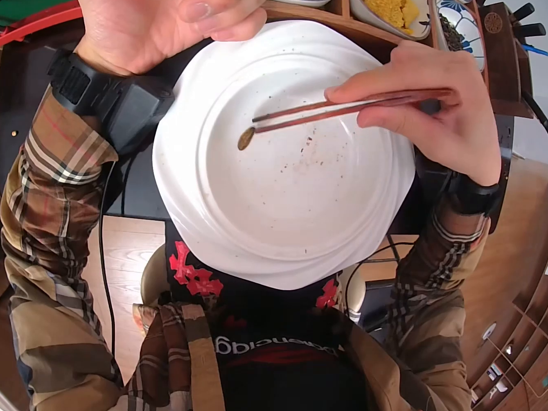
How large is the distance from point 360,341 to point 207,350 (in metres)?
0.168

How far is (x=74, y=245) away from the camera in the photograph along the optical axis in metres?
0.182

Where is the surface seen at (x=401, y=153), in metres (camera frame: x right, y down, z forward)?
(0.115, -0.044, 0.201)

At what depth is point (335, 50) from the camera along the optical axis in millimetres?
166

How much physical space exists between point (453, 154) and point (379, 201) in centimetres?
8.7

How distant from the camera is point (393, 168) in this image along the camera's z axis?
20.3 cm

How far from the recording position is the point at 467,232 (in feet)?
0.655

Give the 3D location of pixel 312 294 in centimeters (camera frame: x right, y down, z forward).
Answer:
(6.8, 14.8, 40.4)

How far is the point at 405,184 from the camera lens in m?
0.211

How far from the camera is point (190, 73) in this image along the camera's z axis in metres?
0.150

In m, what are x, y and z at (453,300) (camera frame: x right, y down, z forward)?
(0.245, 0.124, 0.256)

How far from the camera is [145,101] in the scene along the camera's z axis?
0.434 feet

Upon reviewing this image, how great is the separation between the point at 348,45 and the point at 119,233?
1.101 meters

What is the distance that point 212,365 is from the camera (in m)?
0.202

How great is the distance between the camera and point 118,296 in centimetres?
99.8
